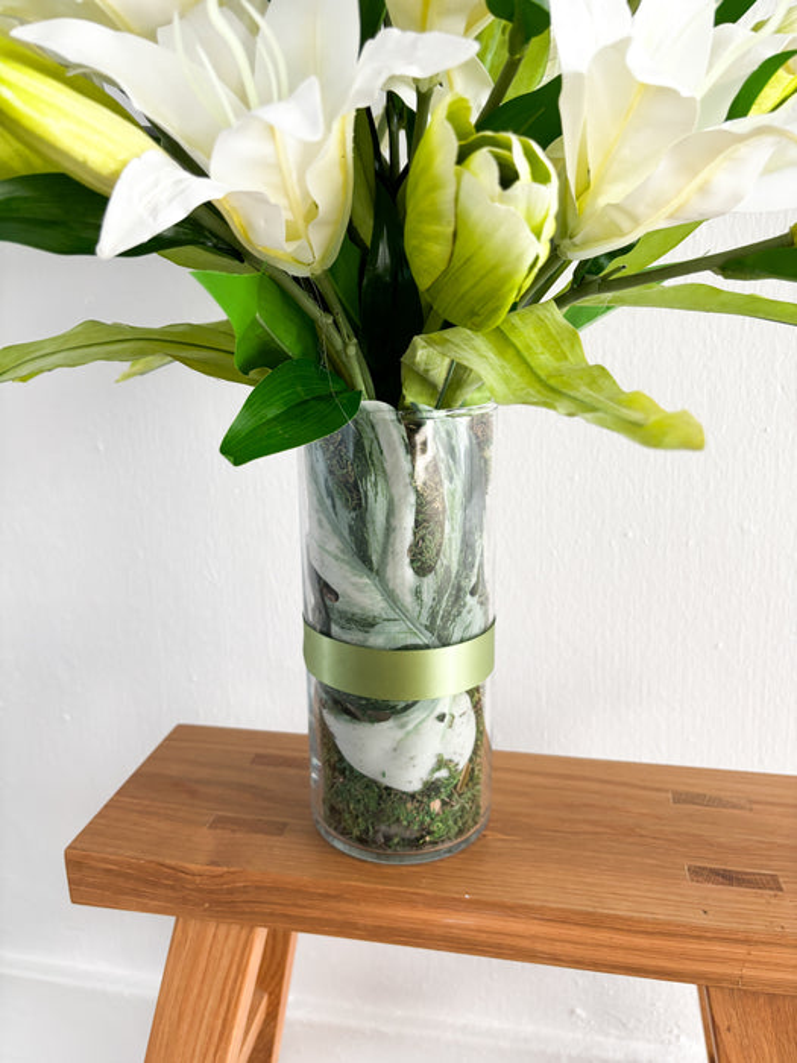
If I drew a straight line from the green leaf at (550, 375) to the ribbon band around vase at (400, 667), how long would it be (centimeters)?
I get 20.8 cm.

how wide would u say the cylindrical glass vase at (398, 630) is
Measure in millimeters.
It measures about 101 mm.

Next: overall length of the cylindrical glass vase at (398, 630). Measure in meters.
Maybe 0.249 m.

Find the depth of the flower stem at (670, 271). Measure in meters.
Estimated at 0.724 m.

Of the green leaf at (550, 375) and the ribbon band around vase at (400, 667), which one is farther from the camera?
I think the ribbon band around vase.

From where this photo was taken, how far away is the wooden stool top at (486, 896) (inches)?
I'd say 32.0 in.

